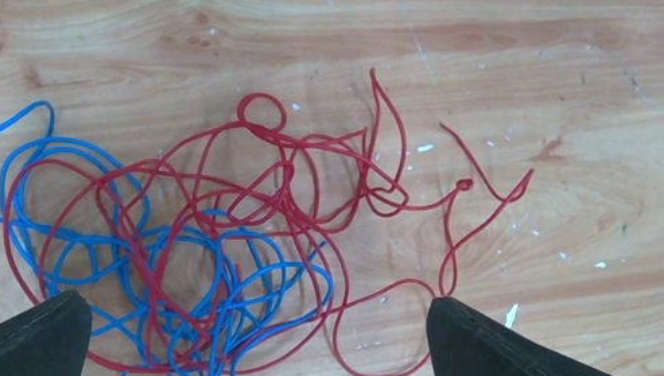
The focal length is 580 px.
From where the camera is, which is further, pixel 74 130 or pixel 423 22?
pixel 423 22

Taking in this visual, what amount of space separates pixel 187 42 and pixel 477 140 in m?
0.154

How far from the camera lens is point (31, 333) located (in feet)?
0.339

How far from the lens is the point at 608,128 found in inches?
13.59

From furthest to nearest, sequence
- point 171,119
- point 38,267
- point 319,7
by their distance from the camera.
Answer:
point 319,7, point 171,119, point 38,267

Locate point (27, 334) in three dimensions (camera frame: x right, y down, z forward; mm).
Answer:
(-57, 27, 102)

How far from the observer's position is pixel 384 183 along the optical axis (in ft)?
0.961

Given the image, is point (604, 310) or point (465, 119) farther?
point (604, 310)

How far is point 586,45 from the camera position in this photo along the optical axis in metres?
0.342

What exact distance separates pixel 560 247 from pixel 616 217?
0.134 ft

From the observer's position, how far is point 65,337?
12.1 cm

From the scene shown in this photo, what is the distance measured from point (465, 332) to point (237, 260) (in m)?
0.156

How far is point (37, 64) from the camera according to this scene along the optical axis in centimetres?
23.6

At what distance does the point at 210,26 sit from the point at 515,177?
6.89 inches

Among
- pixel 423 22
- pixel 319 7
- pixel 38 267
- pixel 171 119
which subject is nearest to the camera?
pixel 38 267

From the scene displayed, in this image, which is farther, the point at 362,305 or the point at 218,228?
the point at 362,305

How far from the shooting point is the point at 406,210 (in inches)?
11.67

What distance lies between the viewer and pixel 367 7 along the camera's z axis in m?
0.294

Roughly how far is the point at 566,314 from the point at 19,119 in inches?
11.52

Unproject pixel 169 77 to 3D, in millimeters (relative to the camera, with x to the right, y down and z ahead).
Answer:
(-73, -49, 256)

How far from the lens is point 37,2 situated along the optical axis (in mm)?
237

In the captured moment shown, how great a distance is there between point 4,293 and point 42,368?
0.466 ft

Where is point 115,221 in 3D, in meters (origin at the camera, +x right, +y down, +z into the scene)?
(-0.094, 0.014, 0.243)
